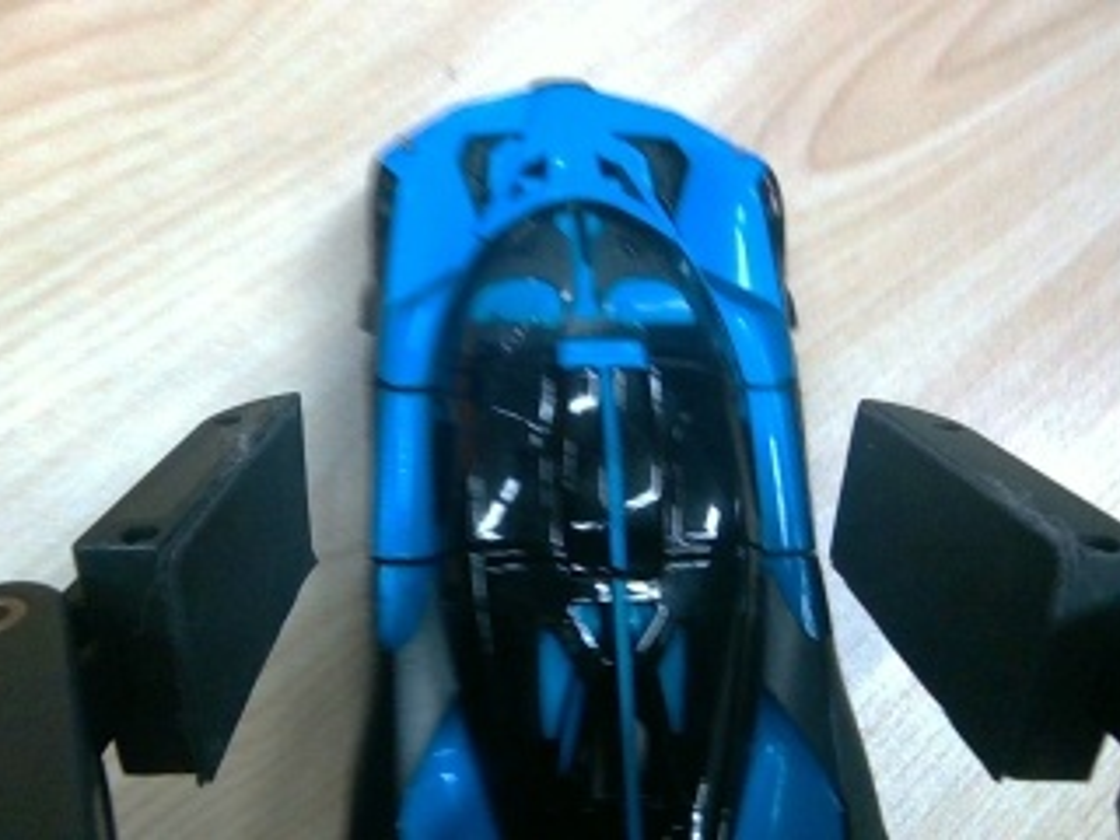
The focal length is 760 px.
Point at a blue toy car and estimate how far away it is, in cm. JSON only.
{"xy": [614, 701], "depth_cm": 7.7}
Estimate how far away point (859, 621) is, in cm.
12.5
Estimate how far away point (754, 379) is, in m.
0.095
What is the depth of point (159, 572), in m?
0.063
